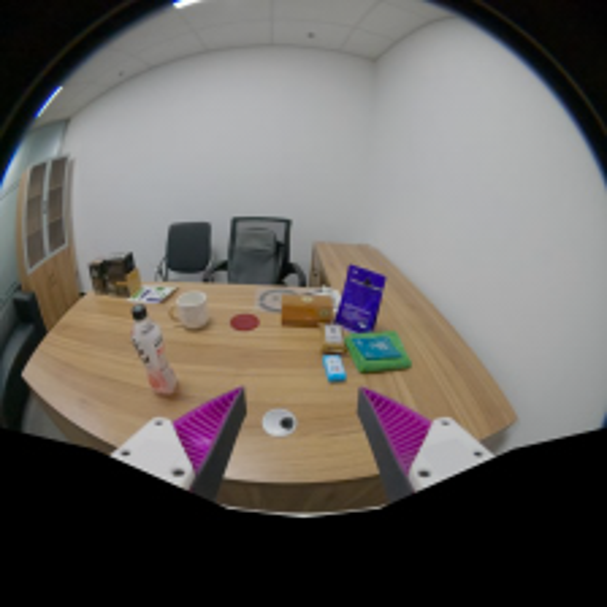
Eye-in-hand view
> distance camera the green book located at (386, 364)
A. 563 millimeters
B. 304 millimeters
A. 563 millimeters
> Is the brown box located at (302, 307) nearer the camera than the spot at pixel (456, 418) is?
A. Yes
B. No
B. No
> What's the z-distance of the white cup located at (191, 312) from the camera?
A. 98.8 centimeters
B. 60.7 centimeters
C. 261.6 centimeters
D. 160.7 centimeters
B. 60.7 centimeters
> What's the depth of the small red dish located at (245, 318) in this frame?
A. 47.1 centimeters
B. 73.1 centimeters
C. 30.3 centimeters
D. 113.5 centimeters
B. 73.1 centimeters
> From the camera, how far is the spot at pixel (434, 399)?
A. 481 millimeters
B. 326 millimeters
A. 481 millimeters
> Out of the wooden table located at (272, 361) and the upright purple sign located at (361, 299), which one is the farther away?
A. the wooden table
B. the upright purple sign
B. the upright purple sign
